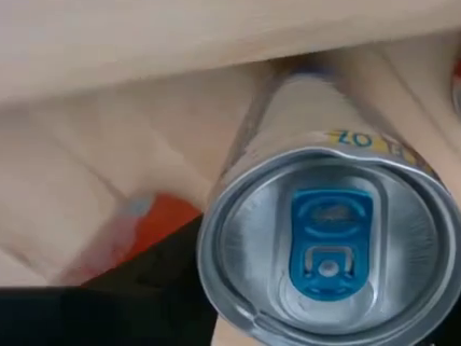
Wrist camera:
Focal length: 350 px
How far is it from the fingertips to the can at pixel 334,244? roughly 42 mm
